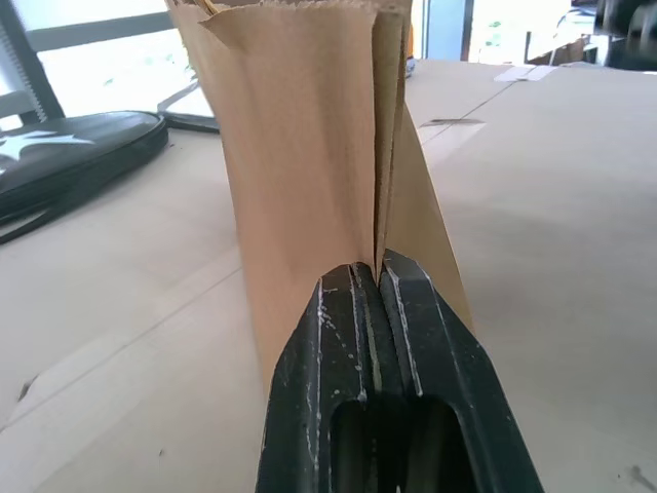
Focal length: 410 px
Operator: How far back from the lens is the point at x=26, y=393? Use a full sentence.
Robot: The distance from the camera to the point at x=26, y=393 comes out to 186 millimeters.
Operator: How far into the scene is the point at x=69, y=450, counting from the camera? Use a full sentence.
Robot: From where the picture was taken, the point at x=69, y=450 is about 160 millimeters away.
Operator: Give the depth of the point at x=146, y=113 relative to the camera. Use a full sentence.
Robot: The point at x=146, y=113 has a depth from the camera of 495 millimeters.
